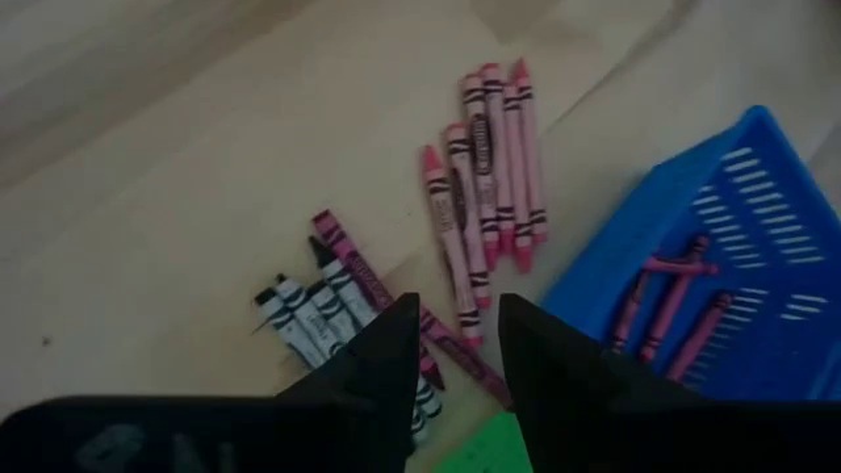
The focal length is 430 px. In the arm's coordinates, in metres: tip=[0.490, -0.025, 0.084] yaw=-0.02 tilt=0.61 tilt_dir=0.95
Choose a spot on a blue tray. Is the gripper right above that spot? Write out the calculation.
Blue tray: at (775, 171)
Where the gripper would land: (379, 310)
Gap right in the image ≈ 0.173 m
Gap up in the image ≈ 0.063 m
Image right, in the arm's axes = (cos(yaw), sin(yaw)) = (cos(-0.02), sin(-0.02)) = (1.000, -0.020)
Image up, in the arm's axes = (-sin(yaw), cos(yaw)) = (0.020, 1.000)
Move = gap right * image right + gap up * image up = 0.173 * (1.000, -0.020) + 0.063 * (0.020, 1.000) = (0.174, 0.060) m
Target = tip + move = (0.490, -0.025) + (0.174, 0.060) = (0.664, 0.035) m
Distance to move = sqrt(0.174^2 + 0.060^2) = 0.184 m
Lined up (within 0.02 m)? 0.184 >= 0.02, so no
